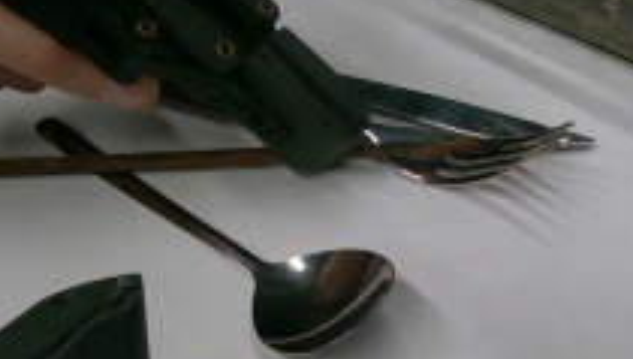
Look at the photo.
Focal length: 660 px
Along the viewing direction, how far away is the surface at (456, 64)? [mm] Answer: I'd estimate 255mm.
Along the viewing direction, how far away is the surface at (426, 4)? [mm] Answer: I'd estimate 294mm.
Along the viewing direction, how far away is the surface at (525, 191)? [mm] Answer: I'd estimate 196mm.
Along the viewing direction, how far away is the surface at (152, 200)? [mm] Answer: I'd estimate 229mm.
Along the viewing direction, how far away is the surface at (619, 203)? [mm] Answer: I'd estimate 185mm.
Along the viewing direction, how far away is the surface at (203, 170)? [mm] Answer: I'd estimate 238mm.
